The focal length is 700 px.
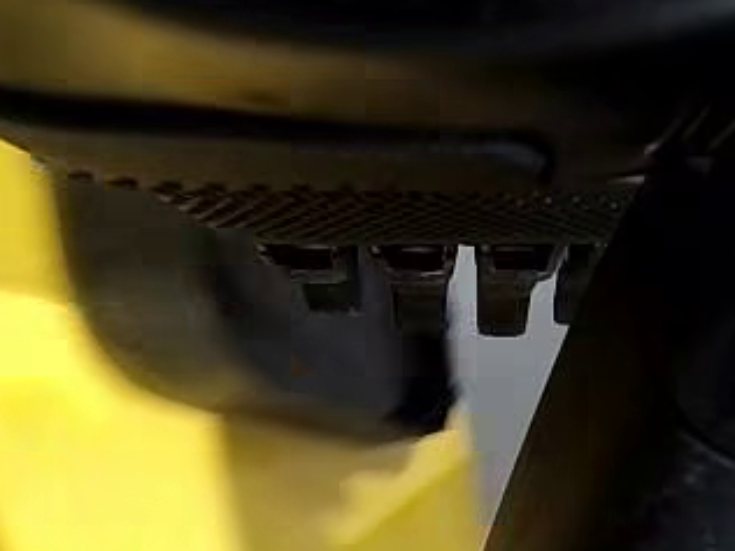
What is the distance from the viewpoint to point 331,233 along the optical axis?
0.088 meters

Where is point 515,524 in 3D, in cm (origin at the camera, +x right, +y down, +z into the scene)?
(1.5, 2.6, 6.9)

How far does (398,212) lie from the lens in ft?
0.256

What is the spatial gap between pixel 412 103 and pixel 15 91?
0.032 m

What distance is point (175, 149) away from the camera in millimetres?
66

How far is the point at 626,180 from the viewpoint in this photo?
6.3 centimetres

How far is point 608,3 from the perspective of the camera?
0.156 ft

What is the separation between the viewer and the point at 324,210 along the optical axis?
0.081 metres

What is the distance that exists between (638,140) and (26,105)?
0.050 m

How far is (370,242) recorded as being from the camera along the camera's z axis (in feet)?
0.293

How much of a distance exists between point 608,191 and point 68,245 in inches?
6.11

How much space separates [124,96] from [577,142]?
0.036m

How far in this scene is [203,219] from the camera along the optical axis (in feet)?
0.289

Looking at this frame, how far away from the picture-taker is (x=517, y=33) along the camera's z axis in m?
0.049

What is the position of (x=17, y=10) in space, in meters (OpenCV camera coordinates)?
(-0.024, -0.018, 0.056)

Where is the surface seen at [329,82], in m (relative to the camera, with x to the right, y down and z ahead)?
(-0.003, -0.014, 0.055)
